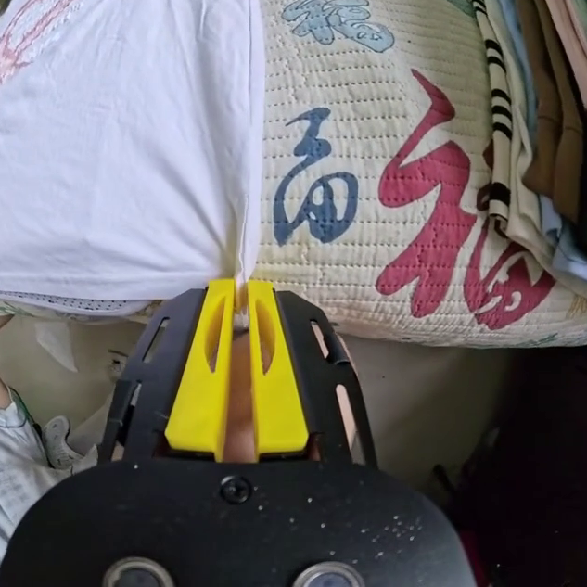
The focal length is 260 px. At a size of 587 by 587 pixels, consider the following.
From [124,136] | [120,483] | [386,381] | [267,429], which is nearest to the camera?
[120,483]

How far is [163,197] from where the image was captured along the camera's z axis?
0.150 m

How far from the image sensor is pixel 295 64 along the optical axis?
14.6cm

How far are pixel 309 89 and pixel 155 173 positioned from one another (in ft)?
0.393

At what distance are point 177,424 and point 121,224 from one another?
14.9cm

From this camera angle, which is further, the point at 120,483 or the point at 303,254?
the point at 303,254

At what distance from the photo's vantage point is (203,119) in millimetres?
146

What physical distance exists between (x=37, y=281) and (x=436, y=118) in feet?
1.131

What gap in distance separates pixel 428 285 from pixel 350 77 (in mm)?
152

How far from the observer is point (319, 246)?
16.2cm

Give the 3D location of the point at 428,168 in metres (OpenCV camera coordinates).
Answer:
(0.090, -0.079, 0.150)

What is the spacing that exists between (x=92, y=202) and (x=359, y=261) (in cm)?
18.9

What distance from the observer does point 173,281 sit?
0.537 ft

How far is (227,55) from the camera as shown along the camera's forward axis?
5.17 inches

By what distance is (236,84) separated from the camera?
13.7 centimetres

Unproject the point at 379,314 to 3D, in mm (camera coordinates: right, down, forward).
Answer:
(66, 16, 196)

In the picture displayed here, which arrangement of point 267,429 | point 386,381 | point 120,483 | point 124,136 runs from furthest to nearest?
1. point 386,381
2. point 124,136
3. point 267,429
4. point 120,483

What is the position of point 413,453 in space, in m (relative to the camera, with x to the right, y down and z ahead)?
(0.418, 0.515, 0.743)

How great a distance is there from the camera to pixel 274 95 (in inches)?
5.89

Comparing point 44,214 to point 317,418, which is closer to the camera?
point 317,418

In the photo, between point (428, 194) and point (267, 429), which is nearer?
point (267, 429)

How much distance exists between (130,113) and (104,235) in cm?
9.2

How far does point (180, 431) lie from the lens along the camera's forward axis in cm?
5.7
